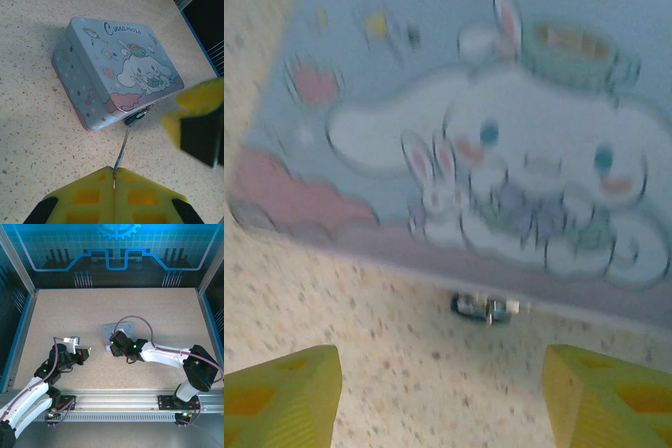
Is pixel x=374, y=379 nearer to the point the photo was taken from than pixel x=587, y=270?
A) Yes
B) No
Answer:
B
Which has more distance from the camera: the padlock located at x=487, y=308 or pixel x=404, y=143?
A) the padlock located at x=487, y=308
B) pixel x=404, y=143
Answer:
A
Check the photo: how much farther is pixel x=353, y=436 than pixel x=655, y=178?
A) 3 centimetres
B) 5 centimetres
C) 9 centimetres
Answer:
B
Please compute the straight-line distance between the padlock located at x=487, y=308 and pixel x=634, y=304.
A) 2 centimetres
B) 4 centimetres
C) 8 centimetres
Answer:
C
